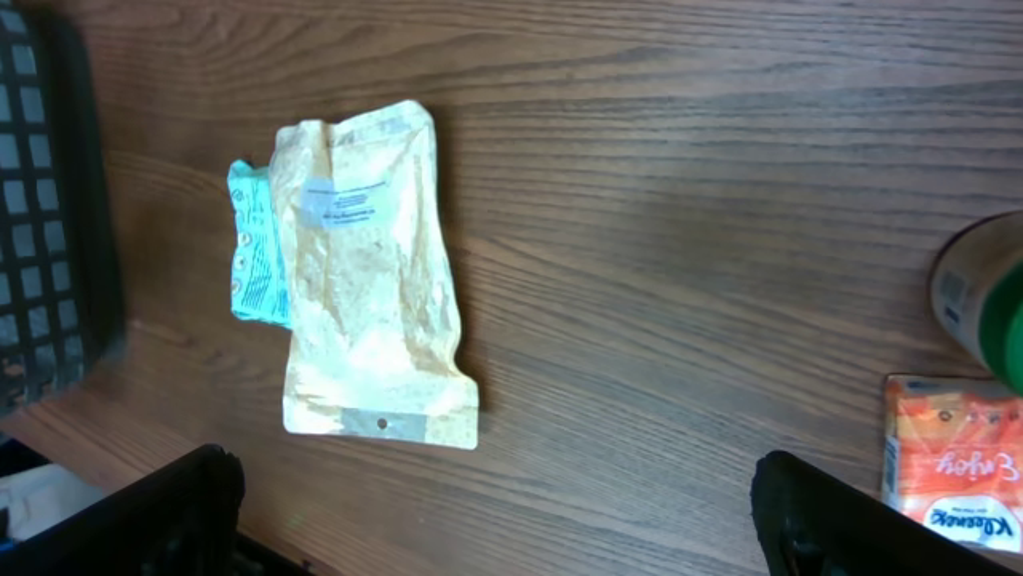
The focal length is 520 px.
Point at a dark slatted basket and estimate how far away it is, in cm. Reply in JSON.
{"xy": [47, 208], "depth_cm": 43.9}
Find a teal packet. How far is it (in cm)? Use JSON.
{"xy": [256, 255], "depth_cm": 39.5}
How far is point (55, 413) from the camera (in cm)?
63.9
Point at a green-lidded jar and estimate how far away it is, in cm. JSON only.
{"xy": [983, 296], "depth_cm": 19.1}
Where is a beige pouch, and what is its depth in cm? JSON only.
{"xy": [371, 274], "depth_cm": 33.6}
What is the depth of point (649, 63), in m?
0.273
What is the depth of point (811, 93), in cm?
24.7
